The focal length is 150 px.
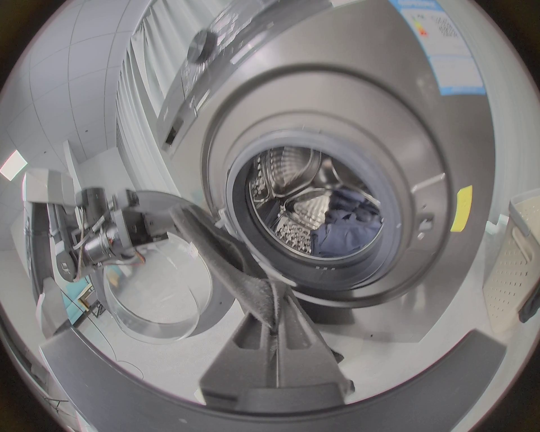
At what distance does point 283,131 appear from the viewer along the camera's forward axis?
0.165 m

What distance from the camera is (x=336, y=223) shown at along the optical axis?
0.468 meters

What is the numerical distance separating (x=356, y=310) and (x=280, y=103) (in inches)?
16.44

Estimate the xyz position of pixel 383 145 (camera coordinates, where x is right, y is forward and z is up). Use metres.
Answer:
(0.116, 0.118, 0.071)

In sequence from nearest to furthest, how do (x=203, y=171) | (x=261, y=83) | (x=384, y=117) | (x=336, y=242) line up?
(x=384, y=117)
(x=261, y=83)
(x=203, y=171)
(x=336, y=242)

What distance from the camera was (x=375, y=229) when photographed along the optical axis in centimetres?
37.7

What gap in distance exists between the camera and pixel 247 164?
239mm

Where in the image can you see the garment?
(225, 253)

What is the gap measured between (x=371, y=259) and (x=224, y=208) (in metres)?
0.323

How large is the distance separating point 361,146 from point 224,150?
0.212m

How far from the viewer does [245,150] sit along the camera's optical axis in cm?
20.7

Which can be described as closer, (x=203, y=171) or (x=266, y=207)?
(x=203, y=171)

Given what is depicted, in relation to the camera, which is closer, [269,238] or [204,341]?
[269,238]

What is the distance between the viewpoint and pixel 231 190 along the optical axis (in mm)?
277

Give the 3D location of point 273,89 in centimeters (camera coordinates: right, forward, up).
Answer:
(0.4, 14.0, 14.9)

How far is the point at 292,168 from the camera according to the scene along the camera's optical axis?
50.5 cm

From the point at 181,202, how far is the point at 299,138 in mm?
281

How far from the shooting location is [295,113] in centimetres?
15.0
